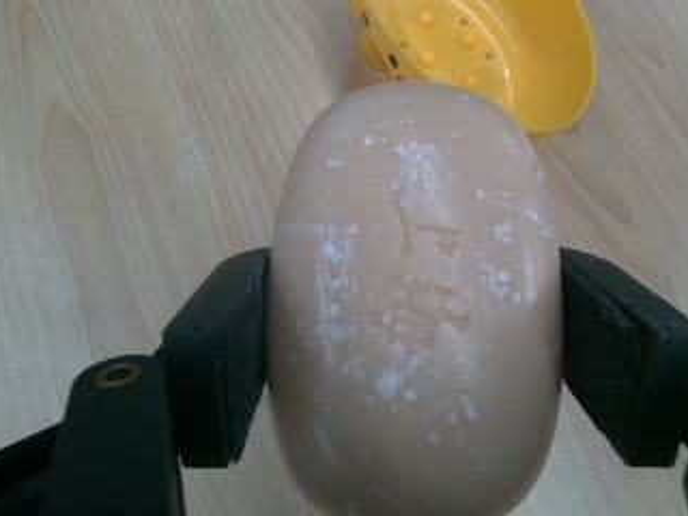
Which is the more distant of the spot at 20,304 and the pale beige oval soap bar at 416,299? The spot at 20,304.
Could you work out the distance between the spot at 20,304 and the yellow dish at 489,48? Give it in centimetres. 22.2 cm.
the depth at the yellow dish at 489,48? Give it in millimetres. 198 mm.
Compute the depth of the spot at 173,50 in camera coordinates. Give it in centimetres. 23.0 cm.
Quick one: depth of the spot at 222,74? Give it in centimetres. 22.6 cm.
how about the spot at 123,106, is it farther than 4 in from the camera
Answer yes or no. Yes.
